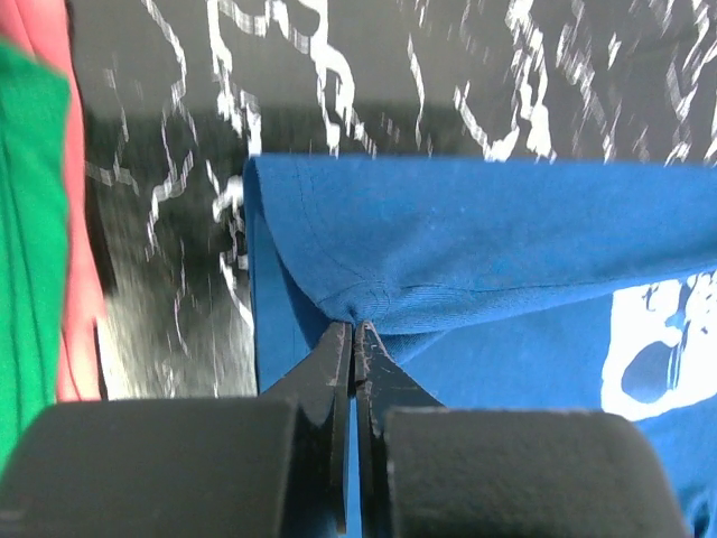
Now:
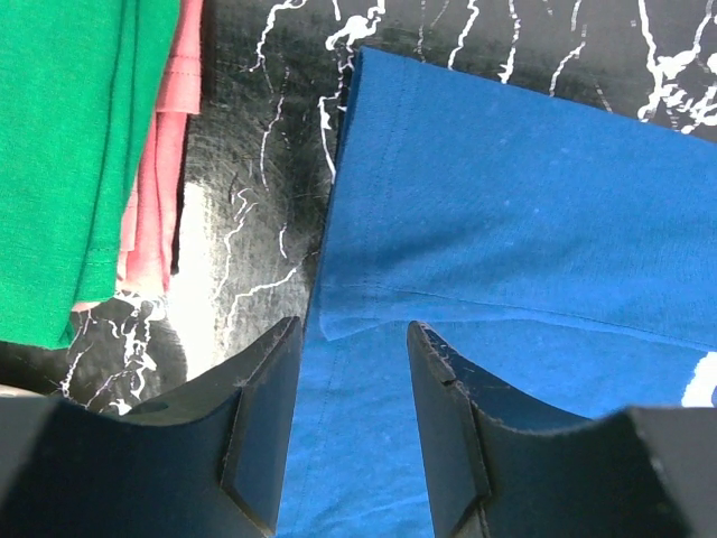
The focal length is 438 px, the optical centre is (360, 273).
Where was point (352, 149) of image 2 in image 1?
[262, 296]
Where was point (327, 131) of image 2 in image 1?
[234, 283]
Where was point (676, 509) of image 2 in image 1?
on the gripper
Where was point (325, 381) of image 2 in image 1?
hidden
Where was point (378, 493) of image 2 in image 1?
out of view
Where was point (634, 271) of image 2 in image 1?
[530, 313]
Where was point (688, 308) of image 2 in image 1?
[580, 327]
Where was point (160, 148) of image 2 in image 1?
[73, 356]
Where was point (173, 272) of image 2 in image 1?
hidden
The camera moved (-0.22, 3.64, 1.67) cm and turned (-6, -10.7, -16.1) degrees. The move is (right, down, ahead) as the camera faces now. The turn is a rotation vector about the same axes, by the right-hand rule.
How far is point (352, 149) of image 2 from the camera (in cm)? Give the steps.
In image 1: (262, 296)
Lens distortion: small
Corrected for the turn = (262, 296) rotated by (6, 10.7, 16.1) degrees = (348, 234)
Disparity in y = 234 − 149 = 85 px
Pixels from centre = 234 − 273 = -39 px
Depth = (focal length × move down − pixels from centre × move ahead) ÷ disparity = (438 × 3.64 − (-39) × 1.67) ÷ 85 = (1594.32 − (-65.13)) ÷ 85 = 1659.45 ÷ 85 = 19.5 cm
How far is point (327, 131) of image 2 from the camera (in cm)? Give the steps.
In image 1: (234, 283)
Lens distortion: small
Corrected for the turn = (234, 283) rotated by (6, 10.7, 16.1) degrees = (326, 215)
Disparity in y = 215 − 131 = 84 px
Pixels from centre = 215 − 273 = -58 px
Depth = (focal length × move down − pixels from centre × move ahead) ÷ disparity = (438 × 3.64 − (-58) × 1.67) ÷ 84 = (1594.32 − (-96.86)) ÷ 84 = 1691.18 ÷ 84 = 20.1 cm
